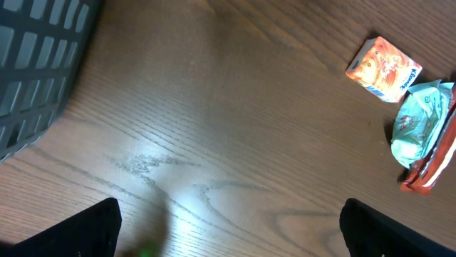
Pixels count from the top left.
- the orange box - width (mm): 75
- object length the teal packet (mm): 122
